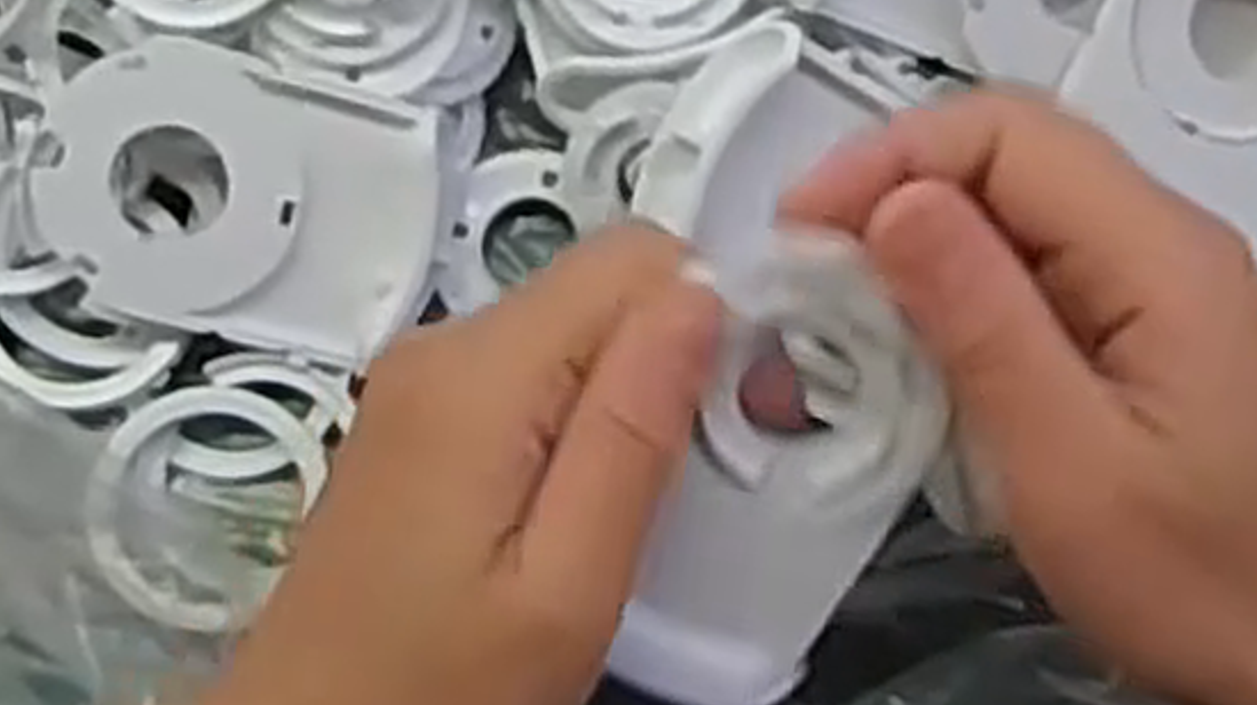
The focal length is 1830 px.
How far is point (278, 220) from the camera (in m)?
0.368
